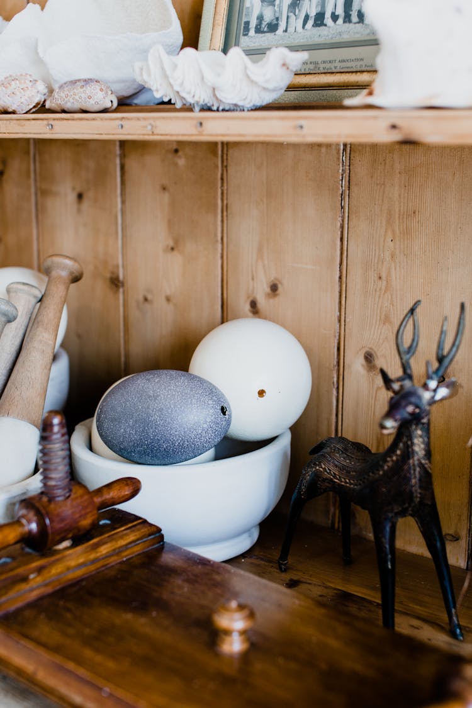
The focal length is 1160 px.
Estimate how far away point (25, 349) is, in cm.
130.3
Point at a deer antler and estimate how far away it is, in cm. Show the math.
Pixel: (404, 353)
Edge pixels: (394, 393), (416, 300)
Size in pixels = √((416 - 394)² + (393 - 300)²) = 96 px
True size ≈ 8.5 cm
Distance from the camera = focal length × true size / size in pixels = 1160 × 8.5 / 96 = 102.7 cm
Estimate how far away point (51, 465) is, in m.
1.03
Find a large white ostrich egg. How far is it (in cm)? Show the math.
Pixel: (255, 375)
Edge pixels: (223, 324), (289, 426)
Size in pixels = √((289 - 223)² + (426 - 324)²) = 121 px
True size ≈ 12.7 cm
Distance from the camera = focal length × true size / size in pixels = 1160 × 12.7 / 121 = 121.8 cm
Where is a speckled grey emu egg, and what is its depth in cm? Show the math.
Pixel: (161, 417)
Edge pixels: (95, 421), (229, 413)
Size in pixels = √((229 - 95)² + (421 - 413)²) = 134 px
True size ≈ 13.4 cm
Distance from the camera = focal length × true size / size in pixels = 1160 × 13.4 / 134 = 116.0 cm
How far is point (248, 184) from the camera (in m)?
1.36
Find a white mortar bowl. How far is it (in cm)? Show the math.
Pixel: (198, 491)
Edge pixels: (75, 476), (277, 499)
Size in pixels = √((277 - 75)² + (499 - 476)²) = 203 px
True size ≈ 20.8 cm
Distance from the camera = focal length × true size / size in pixels = 1160 × 20.8 / 203 = 118.9 cm
